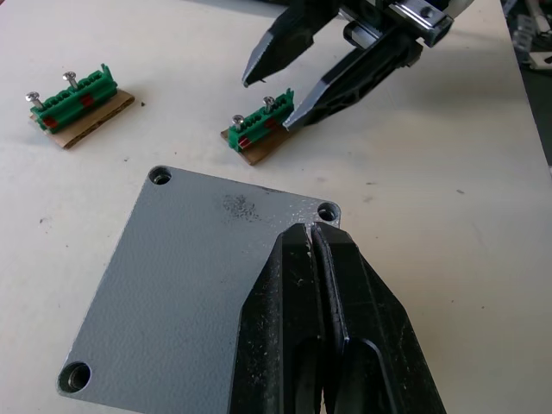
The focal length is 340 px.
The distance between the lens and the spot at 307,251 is 7.8 centimeters.
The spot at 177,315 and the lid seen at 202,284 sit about 1.1 centimeters from each other.
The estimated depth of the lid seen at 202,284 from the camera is 10.2 centimeters.
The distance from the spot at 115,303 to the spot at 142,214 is 3.0 centimeters.
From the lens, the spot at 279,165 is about 19.8 centimeters away.
